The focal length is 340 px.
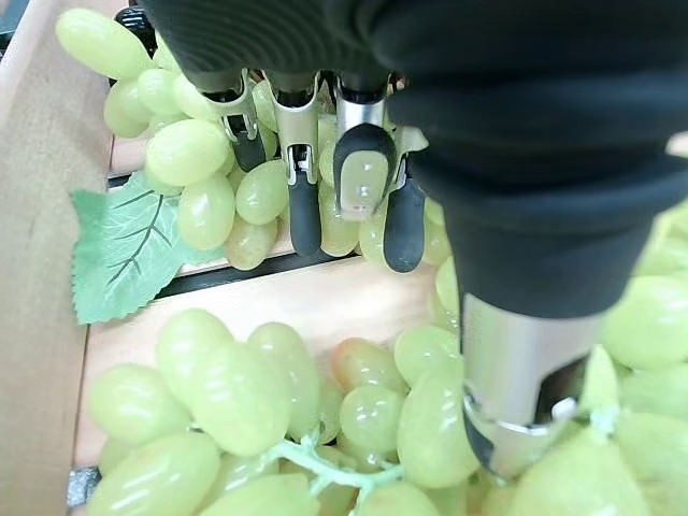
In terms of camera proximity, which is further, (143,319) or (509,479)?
(143,319)

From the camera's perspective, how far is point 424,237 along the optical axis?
13.6 cm

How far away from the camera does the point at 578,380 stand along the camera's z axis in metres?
0.07

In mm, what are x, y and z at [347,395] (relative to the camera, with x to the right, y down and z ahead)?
(-1, 43, 124)

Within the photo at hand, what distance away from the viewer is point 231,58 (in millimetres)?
82

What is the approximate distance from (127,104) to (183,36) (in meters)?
0.14

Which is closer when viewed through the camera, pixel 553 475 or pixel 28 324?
pixel 553 475

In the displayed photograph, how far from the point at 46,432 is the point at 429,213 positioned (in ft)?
0.58

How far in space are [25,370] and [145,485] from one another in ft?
0.28

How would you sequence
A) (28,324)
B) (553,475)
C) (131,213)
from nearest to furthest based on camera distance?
(553,475), (28,324), (131,213)

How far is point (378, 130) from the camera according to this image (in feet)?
0.35

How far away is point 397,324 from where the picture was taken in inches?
6.36

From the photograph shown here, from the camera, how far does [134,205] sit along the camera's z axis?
19.6 cm

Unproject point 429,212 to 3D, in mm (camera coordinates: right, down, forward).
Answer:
(35, -29, 149)

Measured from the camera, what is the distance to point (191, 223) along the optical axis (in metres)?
0.15

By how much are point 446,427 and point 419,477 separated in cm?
1.7

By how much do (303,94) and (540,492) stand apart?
138 millimetres

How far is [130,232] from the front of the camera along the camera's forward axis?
18.5cm

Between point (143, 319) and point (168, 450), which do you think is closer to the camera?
point (168, 450)

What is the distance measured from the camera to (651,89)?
40mm

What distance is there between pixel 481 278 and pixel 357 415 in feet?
0.24

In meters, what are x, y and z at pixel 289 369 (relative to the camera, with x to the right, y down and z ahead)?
(-0.021, 0.032, 0.117)

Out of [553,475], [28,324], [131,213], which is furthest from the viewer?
[131,213]
